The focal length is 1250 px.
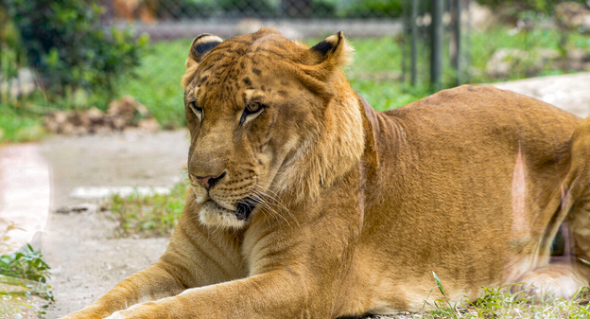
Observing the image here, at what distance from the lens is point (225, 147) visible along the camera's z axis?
4915 mm

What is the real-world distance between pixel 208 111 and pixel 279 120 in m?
0.29

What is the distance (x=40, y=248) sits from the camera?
281 inches

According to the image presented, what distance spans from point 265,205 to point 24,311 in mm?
1197

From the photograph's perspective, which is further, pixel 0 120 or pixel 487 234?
pixel 0 120

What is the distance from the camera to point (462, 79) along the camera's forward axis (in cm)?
1482

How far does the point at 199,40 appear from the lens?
5.99m

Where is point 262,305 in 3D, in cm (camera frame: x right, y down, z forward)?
(-13, 56, 481)

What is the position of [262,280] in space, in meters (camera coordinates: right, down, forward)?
(-0.13, 0.48, 4.93)

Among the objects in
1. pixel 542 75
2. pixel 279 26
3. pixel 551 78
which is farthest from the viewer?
pixel 279 26

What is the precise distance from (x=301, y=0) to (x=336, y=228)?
24.9m

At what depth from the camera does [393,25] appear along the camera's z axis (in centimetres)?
2601

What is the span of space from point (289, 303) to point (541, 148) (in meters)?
2.08

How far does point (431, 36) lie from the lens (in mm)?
15848

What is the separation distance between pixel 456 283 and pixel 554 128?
1024mm

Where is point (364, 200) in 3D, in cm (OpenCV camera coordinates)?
(32, 18, 568)

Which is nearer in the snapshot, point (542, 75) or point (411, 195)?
point (411, 195)

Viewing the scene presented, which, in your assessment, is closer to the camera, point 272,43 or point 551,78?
point 272,43

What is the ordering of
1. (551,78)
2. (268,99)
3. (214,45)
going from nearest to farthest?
(268,99) → (214,45) → (551,78)

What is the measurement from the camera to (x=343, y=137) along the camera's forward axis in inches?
214

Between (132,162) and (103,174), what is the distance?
1.05m

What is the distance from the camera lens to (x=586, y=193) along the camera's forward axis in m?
6.31

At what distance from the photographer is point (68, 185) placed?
1143cm
